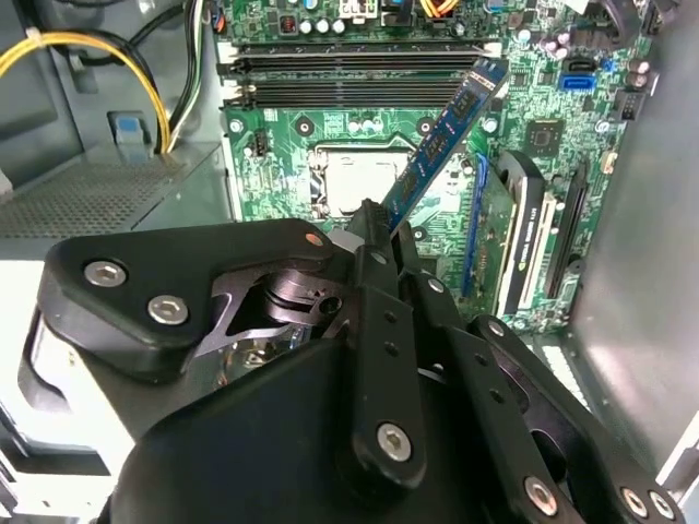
**Depth reading at pixel <638, 262>?**
The camera depth at pixel <638, 262> is 251 mm.

**How far away does pixel <513, 165> sit from the point where this was shot?**
Looking through the camera, pixel <513, 165> is about 226 mm away.

**Taking depth into account, what's the distance between pixel <120, 322> and pixel <221, 80>?**
The 3D distance between pixel <120, 322> and pixel <221, 80> comes to 216 mm.

**Give me the direct distance from pixel <430, 16> to pixel <513, 165>.**
The distance from pixel <430, 16> to pixel <513, 165> is 85 mm.

**Depth to pixel <377, 205>, please.**
From where the picture was taken, pixel <377, 205> is about 162 mm away.

**Is pixel <221, 80> or pixel <120, 322> the nearer one?**
Of pixel <221, 80> and pixel <120, 322>, the shallower in depth is pixel <120, 322>.

